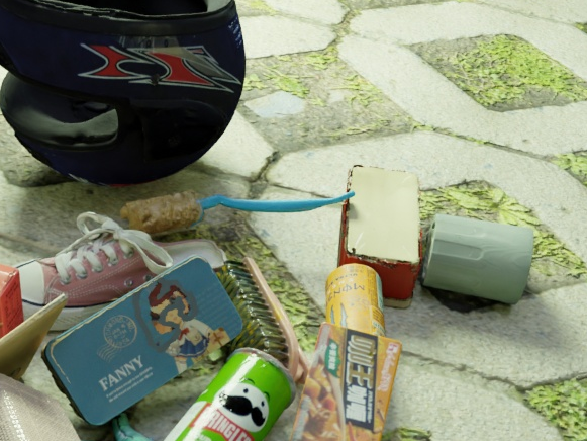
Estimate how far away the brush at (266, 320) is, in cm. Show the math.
Edges: (235, 260), (298, 384)
Physical size parallel to the image plane ≈ 13.5 cm
Apparent size = √((298 - 235)² + (384 - 260)²) = 139 px
Focal length ≈ 930 px
Depth = focal length × physical size / apparent size = 930 × 13.5 / 139 = 90.3 cm
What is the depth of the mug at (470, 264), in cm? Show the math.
Edges: (423, 251), (530, 268)
Physical size parallel to the image plane ≈ 11.8 cm
Apparent size = √((530 - 423)² + (268 - 251)²) = 108 px
Depth = focal length × physical size / apparent size = 930 × 11.8 / 108 = 101.6 cm
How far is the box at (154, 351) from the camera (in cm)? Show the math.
Edges: (61, 391), (226, 290)
Physical size parallel to the image plane ≈ 17.2 cm
Apparent size = √((226 - 61)² + (391 - 290)²) = 193 px
Depth = focal length × physical size / apparent size = 930 × 17.2 / 193 = 82.9 cm
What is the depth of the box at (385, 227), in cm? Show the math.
Edges: (399, 170), (386, 304)
Physical size parallel to the image plane ≈ 14.7 cm
Apparent size = √((399 - 386)² + (304 - 170)²) = 135 px
Depth = focal length × physical size / apparent size = 930 × 14.7 / 135 = 101.3 cm
